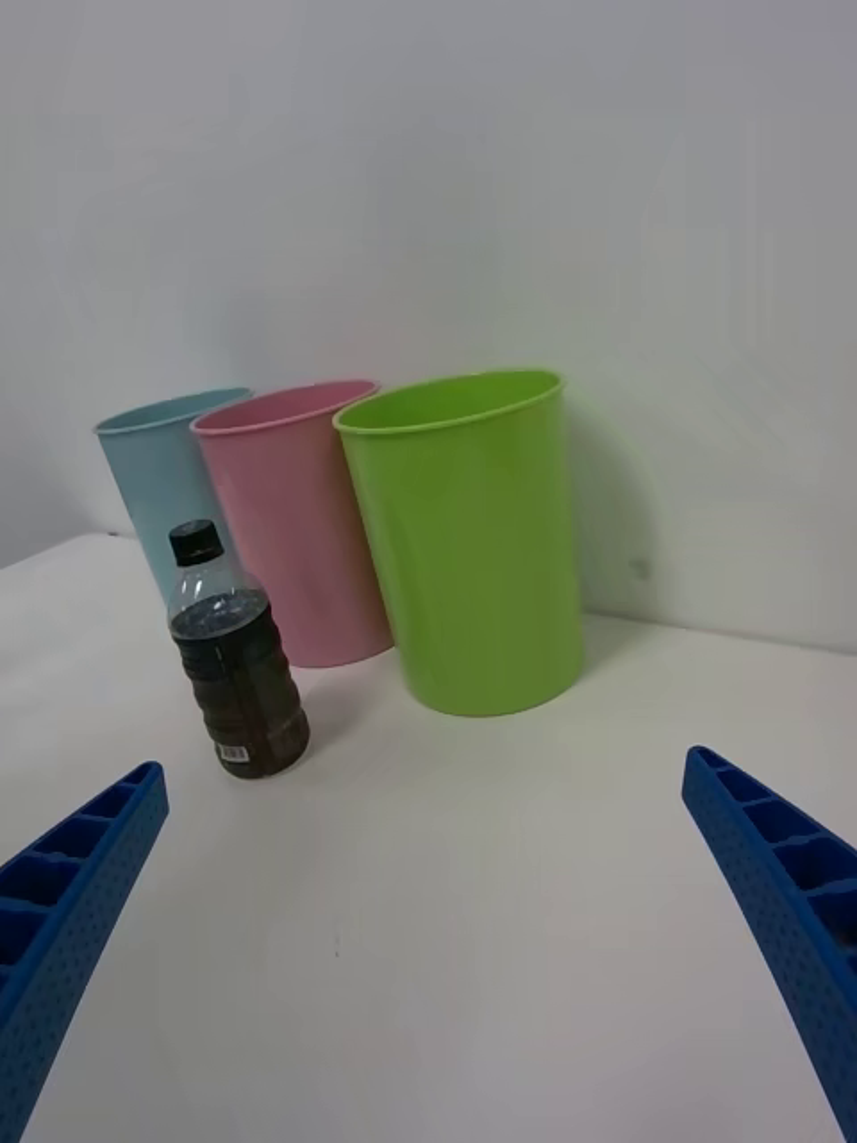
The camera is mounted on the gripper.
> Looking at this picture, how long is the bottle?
About 18.5 centimetres.
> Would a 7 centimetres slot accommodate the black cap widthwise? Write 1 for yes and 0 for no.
1
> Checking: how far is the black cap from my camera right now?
Maybe 44.6 centimetres.
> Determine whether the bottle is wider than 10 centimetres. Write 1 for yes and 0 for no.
0
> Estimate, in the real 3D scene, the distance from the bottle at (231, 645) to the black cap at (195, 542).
7.0 centimetres or so.
